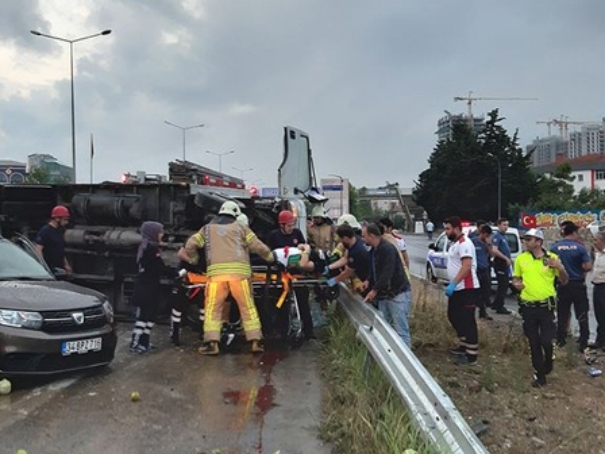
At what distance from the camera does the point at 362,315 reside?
6981mm

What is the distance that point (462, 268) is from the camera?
26.3 feet

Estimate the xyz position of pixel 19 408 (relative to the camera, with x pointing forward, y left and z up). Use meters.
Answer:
(5.59, 2.36, -1.52)

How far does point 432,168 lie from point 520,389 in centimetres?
5218

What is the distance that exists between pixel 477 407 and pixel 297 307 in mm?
2892

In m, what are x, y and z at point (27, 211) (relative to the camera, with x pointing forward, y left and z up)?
(11.64, 4.77, 0.27)

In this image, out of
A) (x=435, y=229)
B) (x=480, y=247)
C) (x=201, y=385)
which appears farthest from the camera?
(x=435, y=229)

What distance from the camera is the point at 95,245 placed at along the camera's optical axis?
33.8ft

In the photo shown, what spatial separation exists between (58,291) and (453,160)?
163ft

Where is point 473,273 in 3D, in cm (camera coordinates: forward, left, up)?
(816, -202, -55)

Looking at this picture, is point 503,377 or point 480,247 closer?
point 503,377

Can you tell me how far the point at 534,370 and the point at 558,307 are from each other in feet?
6.20

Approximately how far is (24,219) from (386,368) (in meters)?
8.46

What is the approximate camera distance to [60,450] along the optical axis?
4.68m

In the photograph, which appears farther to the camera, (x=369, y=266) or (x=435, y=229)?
(x=435, y=229)

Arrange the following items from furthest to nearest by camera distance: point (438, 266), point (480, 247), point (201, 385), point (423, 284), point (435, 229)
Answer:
point (435, 229), point (438, 266), point (423, 284), point (480, 247), point (201, 385)

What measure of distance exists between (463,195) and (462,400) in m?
47.6

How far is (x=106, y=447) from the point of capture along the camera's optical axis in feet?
15.6

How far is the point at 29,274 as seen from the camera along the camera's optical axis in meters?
7.09

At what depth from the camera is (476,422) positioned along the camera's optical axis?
587cm

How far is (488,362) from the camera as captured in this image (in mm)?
7857

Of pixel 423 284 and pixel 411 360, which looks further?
pixel 423 284

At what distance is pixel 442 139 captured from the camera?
62.6 m
